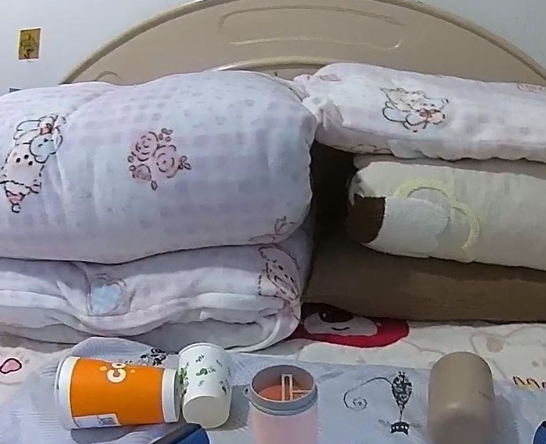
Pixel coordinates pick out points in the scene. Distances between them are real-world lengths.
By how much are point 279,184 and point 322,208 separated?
11.62 inches

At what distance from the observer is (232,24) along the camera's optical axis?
1116mm

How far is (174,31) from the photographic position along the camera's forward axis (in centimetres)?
113.6

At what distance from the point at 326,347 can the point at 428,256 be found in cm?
21.3

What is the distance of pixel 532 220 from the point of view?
2.304 feet

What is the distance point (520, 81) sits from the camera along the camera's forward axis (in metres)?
1.037

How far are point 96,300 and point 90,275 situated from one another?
0.143ft

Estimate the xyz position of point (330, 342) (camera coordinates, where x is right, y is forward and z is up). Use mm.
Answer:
(83, 739, -176)

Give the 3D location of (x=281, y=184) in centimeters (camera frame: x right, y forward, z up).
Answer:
(1.0, 65.9, 4.8)

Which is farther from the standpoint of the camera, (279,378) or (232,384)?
(232,384)

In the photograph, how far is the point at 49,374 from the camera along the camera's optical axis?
2.109 feet

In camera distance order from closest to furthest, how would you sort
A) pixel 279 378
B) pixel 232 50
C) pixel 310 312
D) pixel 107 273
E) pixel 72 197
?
pixel 279 378
pixel 72 197
pixel 107 273
pixel 310 312
pixel 232 50

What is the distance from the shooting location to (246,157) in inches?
25.33

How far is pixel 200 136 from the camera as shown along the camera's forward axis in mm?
649

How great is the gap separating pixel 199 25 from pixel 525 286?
0.886m

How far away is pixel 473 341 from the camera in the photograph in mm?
724

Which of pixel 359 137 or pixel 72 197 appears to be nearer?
pixel 72 197

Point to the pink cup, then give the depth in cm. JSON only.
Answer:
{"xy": [284, 425], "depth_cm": 41.9}
